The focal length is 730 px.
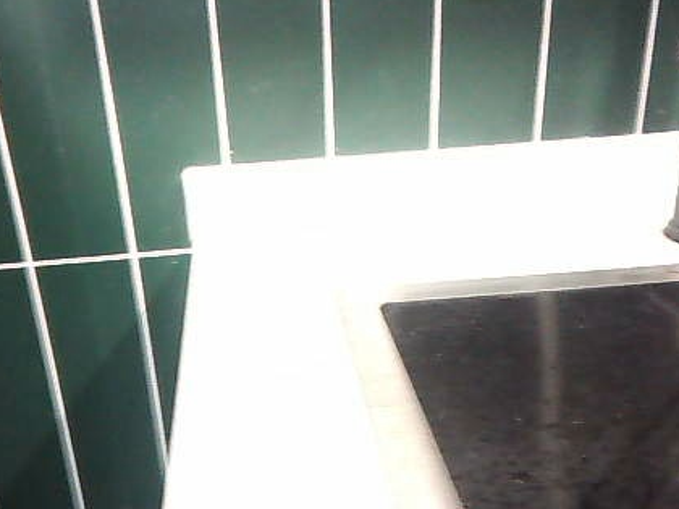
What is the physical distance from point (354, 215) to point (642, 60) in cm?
23.1

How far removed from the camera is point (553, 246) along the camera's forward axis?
513 millimetres

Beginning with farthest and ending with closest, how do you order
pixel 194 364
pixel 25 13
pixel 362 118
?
1. pixel 362 118
2. pixel 25 13
3. pixel 194 364

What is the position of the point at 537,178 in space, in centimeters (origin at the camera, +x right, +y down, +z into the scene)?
(14.8, -5.7, 56.6)

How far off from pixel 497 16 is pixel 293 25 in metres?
0.140

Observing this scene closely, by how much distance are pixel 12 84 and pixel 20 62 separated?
0.016m

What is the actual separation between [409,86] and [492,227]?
0.119 m

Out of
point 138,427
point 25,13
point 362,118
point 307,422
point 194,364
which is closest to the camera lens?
point 307,422

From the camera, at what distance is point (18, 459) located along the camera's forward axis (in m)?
0.595

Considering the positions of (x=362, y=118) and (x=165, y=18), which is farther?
(x=362, y=118)

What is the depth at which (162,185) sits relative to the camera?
0.527 metres

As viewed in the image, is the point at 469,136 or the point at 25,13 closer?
the point at 25,13

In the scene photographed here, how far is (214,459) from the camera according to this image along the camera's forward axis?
292 millimetres

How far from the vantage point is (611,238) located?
20.67 inches

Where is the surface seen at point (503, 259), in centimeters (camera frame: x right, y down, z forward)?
(10.9, 0.3, 49.8)

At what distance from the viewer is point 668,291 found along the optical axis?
45.3 cm

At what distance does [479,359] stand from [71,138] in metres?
0.313

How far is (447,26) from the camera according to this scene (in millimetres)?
517

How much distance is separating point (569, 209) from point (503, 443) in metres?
0.193

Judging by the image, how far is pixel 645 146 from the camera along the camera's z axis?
1.860 feet

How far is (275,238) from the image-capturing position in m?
0.530

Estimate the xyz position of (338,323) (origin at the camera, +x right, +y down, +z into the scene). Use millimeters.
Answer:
(0, 39, 405)

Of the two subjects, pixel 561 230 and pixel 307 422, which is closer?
pixel 307 422
